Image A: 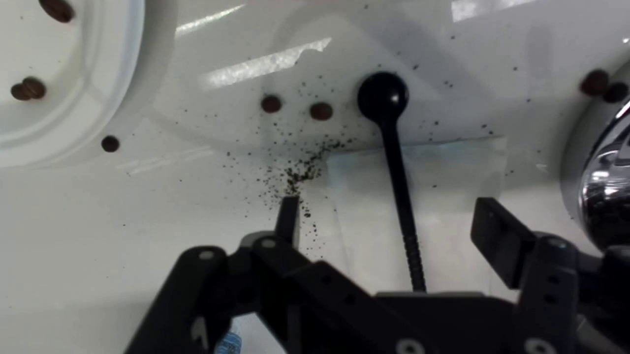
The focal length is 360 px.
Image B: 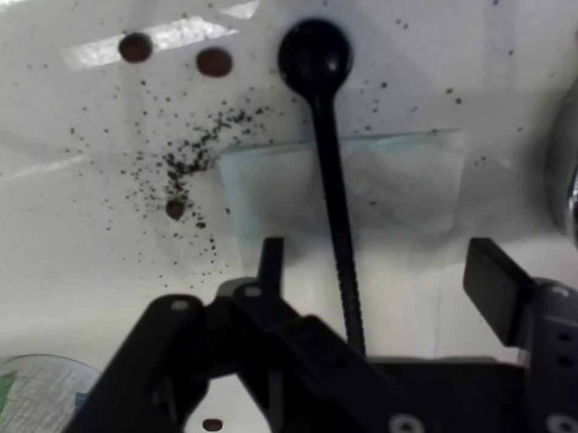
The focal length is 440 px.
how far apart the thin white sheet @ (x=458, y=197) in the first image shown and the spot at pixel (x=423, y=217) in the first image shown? It comes to 2.0 centimeters.
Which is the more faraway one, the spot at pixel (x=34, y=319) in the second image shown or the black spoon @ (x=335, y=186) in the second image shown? The spot at pixel (x=34, y=319) in the second image shown, I'd say.
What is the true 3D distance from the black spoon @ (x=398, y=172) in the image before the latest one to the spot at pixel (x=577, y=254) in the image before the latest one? Close to 7.6 centimeters.
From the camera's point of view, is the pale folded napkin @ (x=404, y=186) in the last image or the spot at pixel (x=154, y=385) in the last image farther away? I'd go with the pale folded napkin @ (x=404, y=186) in the last image.
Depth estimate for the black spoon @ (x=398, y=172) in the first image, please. Approximately 17.0 centimeters.
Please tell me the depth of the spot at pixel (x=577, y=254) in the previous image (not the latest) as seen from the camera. Roughly 11.4 centimeters from the viewpoint.
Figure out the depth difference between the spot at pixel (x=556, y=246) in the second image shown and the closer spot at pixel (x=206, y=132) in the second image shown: Roughly 2.7 centimeters farther from the camera.
